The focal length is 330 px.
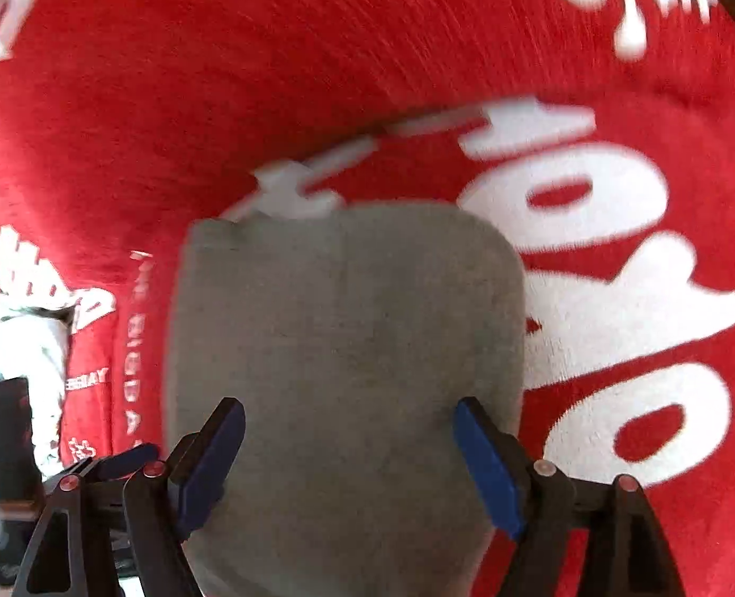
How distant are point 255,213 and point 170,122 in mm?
117

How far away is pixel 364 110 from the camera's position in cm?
17.2

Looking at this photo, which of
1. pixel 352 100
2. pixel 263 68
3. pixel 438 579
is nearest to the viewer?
pixel 438 579

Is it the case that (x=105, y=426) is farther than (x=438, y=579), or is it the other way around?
(x=105, y=426)

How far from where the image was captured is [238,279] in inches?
7.80

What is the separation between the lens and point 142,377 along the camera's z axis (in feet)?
0.959

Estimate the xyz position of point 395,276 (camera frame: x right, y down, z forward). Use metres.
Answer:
(0.014, -0.011, 0.162)

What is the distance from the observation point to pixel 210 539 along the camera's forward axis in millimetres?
144

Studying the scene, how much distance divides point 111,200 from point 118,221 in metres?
0.033

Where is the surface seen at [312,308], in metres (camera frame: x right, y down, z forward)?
(-0.030, 0.005, 0.176)

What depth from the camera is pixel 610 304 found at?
12.8 centimetres

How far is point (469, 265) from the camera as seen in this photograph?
15.0 centimetres

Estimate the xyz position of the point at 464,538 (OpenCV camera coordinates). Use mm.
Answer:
(47, 108, 114)

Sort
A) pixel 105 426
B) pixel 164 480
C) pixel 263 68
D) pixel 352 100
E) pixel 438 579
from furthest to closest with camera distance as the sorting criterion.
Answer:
pixel 105 426
pixel 352 100
pixel 263 68
pixel 438 579
pixel 164 480

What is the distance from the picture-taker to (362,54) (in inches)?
5.24

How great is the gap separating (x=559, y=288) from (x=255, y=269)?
0.175m

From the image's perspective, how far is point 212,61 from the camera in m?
0.126

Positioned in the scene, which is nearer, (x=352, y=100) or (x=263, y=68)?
(x=263, y=68)

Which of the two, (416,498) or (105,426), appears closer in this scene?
(416,498)

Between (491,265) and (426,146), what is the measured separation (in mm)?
107

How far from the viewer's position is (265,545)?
0.137 m

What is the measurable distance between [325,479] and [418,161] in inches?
7.86

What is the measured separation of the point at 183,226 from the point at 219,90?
0.671 ft
